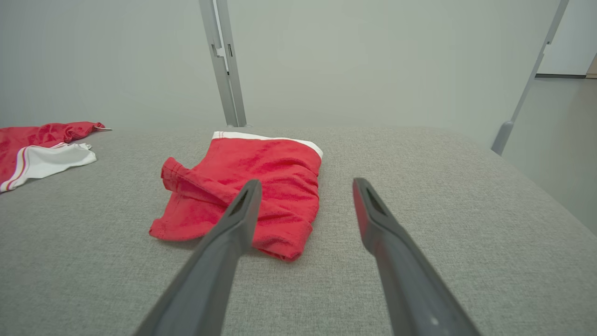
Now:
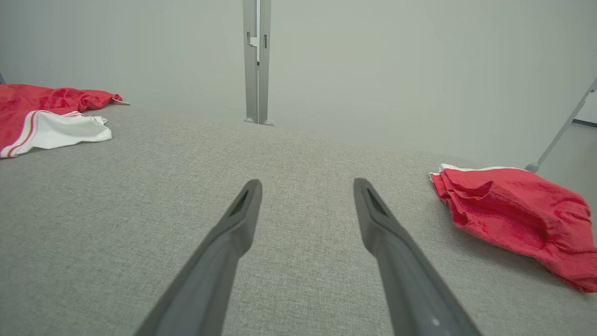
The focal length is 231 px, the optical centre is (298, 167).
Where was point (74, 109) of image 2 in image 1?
[61, 141]
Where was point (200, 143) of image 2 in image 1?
[176, 151]
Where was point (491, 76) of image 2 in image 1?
[447, 46]
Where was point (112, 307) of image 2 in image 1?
[107, 288]
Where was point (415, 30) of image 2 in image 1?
[367, 15]
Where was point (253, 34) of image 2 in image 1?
[218, 46]
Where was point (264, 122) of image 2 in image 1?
[244, 125]
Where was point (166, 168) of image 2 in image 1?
[146, 176]
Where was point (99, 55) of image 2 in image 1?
[78, 89]
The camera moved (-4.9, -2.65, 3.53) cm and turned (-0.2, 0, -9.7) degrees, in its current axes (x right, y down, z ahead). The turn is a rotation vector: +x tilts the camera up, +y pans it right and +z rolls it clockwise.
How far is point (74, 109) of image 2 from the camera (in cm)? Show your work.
Match in image 1: (61, 141)
Lens distortion: too large to triangulate
Depth by eye ≈ 40.8 cm
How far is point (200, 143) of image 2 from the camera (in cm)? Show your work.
Match in image 1: (176, 151)
Lens distortion: small
Corrected for the turn = (176, 151) rotated by (0.2, 0, 9.7) degrees = (180, 130)
Disparity in x = 180 - 200 = -20 px
Pixels from centre = 180 - 298 = -118 px
Depth = (focal length × move right - pixels from centre × move ahead) / disparity = (231 × (-4.9) - (-118) × 3.53) / (-20) = (-1131.9 - (-416.54)) / (-20) = -715.36 / (-20) = 35.8 cm
